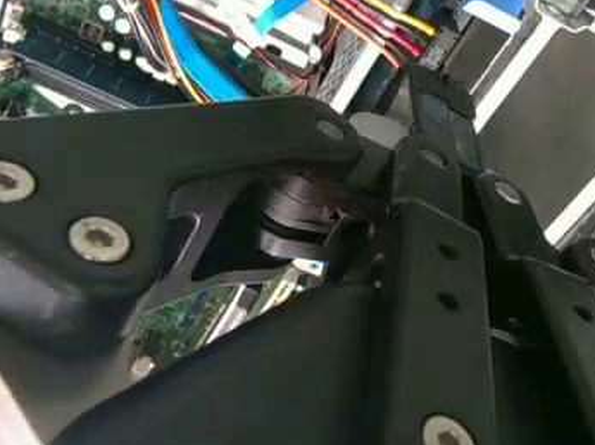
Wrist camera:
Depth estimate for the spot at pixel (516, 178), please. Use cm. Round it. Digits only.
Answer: 30
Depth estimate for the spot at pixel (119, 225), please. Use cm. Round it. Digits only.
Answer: 8
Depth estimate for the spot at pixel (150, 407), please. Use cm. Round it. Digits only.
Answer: 6
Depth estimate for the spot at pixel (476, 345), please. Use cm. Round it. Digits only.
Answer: 8
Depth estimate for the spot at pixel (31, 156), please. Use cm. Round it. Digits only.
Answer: 8
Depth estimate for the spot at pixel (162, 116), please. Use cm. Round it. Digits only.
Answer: 10
